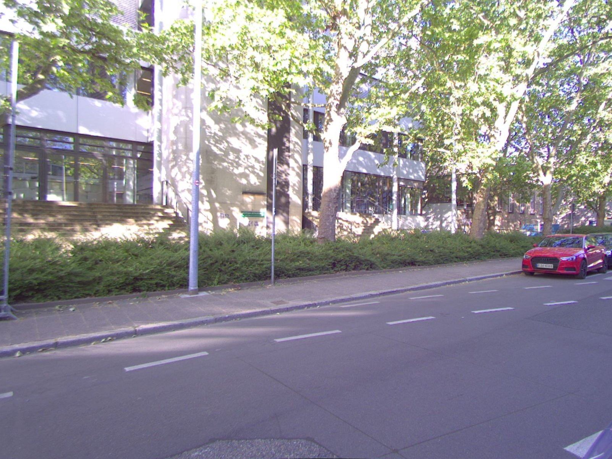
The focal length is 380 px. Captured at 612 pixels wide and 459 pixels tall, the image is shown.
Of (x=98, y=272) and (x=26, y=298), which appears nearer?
(x=26, y=298)

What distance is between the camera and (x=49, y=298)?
6.90m

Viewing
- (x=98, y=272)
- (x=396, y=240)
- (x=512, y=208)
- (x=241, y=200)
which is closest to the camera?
(x=98, y=272)

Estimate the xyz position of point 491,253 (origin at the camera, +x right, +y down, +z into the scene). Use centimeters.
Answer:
(807, 100, 1617)

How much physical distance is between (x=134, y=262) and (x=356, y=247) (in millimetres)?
6418

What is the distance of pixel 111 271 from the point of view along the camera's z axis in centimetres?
768

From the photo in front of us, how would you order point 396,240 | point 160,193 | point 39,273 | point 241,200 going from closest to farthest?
point 39,273
point 396,240
point 160,193
point 241,200

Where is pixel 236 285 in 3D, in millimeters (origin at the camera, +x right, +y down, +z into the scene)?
(-1603, 1237, 8880)

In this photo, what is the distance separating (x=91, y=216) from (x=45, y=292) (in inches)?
312

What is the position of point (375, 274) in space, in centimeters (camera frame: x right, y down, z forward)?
(207, 128, 1122)

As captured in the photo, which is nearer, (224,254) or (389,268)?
(224,254)

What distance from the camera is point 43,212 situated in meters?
13.3

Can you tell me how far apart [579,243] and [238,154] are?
14588mm

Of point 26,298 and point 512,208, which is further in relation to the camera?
point 512,208

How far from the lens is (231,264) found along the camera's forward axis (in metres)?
9.28

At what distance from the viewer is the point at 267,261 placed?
946 centimetres

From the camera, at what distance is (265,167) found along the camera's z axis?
18.6 metres

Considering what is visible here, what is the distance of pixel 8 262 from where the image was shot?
22.7 ft

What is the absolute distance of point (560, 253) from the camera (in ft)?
38.6

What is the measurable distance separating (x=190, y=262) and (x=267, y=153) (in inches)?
446

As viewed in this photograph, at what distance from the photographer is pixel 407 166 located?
107 ft

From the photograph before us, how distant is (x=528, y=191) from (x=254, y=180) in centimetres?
4020

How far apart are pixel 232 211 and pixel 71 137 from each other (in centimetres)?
849
